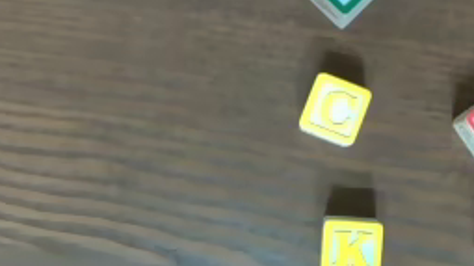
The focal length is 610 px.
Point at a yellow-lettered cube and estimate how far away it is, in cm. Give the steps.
Position in the image: (337, 101)
Endpoints: (324, 138), (345, 82)
Span in pixels = √((345 − 324)² + (138 − 82)²) = 60 px
Physical span ≈ 3.0 cm
Depth = focal length × physical span ÷ span in pixels = 610 × 3.0 ÷ 60 = 30.5 cm
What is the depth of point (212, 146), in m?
0.337
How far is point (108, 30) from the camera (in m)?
0.338
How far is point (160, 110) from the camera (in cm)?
33.7
